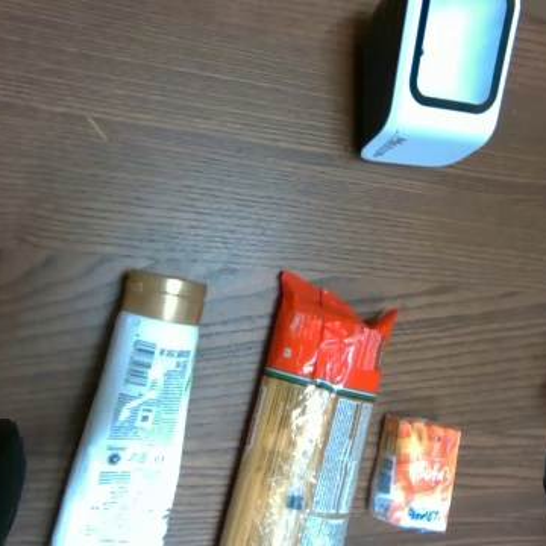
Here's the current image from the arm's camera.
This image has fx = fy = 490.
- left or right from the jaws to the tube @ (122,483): left
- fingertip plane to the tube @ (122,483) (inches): 5.2
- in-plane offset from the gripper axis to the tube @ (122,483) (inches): 3.6 to the left / 6.4 down
